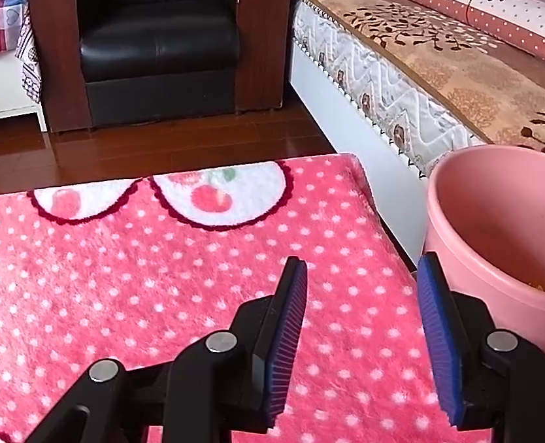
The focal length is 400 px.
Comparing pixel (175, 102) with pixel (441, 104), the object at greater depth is pixel (175, 102).
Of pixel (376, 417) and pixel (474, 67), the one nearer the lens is pixel (376, 417).
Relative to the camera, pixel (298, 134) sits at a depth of 1.36 m.
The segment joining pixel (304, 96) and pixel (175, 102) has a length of 0.46 m.
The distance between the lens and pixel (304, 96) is 1.30 m.
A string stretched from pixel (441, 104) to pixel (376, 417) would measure 0.56 m.
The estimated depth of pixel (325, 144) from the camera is 1.32 m.
